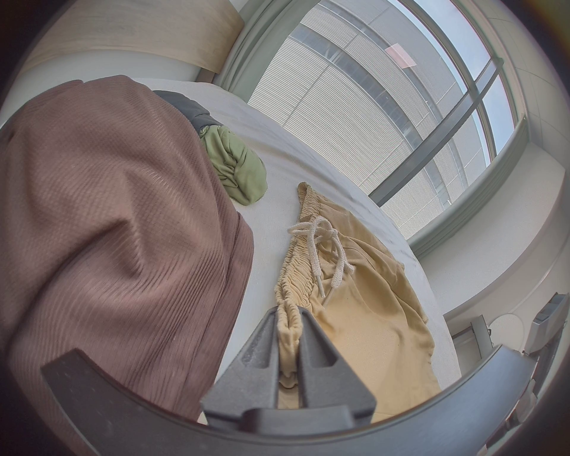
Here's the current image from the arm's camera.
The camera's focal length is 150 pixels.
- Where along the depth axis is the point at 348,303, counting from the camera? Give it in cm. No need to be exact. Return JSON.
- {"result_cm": 16}
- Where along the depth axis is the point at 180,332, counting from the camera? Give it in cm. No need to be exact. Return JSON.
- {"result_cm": 7}
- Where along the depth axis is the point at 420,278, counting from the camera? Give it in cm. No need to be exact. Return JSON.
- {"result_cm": 67}
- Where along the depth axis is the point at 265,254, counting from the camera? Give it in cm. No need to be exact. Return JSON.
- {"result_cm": 16}
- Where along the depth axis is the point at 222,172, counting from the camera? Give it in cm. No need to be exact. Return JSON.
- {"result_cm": 17}
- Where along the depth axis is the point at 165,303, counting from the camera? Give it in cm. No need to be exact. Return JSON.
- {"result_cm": 6}
